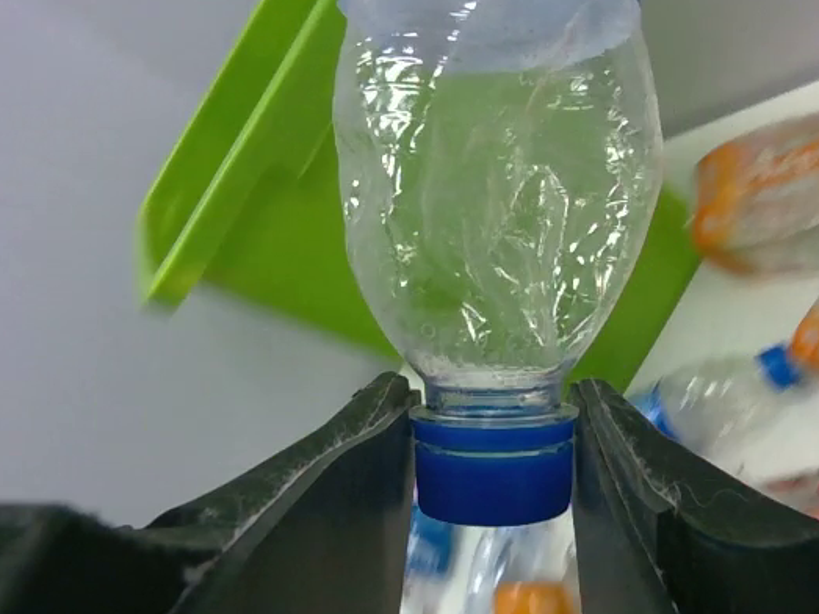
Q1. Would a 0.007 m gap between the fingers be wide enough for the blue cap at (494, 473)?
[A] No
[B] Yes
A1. A

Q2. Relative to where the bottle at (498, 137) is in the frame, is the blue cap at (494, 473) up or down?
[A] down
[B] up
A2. A

